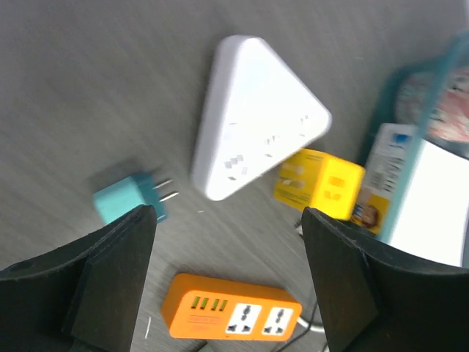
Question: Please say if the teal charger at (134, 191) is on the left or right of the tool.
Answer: Easy: left.

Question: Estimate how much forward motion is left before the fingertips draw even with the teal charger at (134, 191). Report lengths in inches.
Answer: 2.1 inches from the fingertips.

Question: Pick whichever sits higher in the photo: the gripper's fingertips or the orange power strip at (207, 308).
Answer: The gripper's fingertips are higher in the photo.

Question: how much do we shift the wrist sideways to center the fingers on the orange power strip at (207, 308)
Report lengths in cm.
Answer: It's 2.3 centimeters left.

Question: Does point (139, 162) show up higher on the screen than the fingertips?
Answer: Yes.

